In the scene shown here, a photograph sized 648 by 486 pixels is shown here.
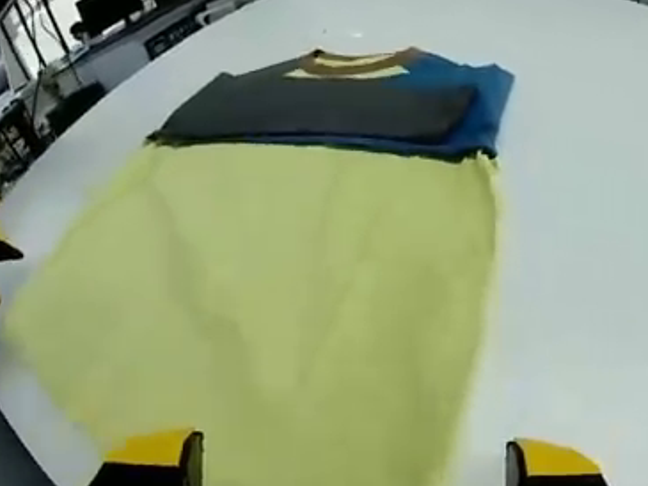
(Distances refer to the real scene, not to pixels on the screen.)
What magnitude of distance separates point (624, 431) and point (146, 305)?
0.843 feet

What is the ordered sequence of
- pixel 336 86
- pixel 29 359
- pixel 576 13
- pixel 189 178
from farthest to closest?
pixel 576 13 > pixel 336 86 > pixel 189 178 > pixel 29 359

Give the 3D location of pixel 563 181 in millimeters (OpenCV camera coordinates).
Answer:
(148, -41, 197)

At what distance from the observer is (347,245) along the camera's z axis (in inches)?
7.93

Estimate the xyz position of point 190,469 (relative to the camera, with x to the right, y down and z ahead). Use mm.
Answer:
(-36, 59, 82)

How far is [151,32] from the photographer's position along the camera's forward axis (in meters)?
1.815

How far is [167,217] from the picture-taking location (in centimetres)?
26.3

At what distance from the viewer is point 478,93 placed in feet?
0.882

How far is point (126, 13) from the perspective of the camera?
2259mm

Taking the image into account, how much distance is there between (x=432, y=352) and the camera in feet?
0.489

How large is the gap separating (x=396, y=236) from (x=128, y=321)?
0.167 metres

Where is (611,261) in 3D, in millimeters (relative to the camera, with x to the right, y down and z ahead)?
(149, 7, 153)

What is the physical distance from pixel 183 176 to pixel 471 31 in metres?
0.399

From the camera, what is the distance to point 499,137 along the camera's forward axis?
0.239 metres

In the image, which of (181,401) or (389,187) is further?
(389,187)

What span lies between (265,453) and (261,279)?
9.3 centimetres

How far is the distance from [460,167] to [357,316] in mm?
121

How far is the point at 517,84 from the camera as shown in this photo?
29.0cm

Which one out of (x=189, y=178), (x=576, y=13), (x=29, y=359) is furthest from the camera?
(x=576, y=13)

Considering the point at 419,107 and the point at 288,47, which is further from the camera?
the point at 288,47

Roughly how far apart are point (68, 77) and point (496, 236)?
304.4cm

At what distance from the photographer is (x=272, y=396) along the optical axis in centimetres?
15.3

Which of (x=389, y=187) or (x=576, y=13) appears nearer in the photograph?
(x=389, y=187)
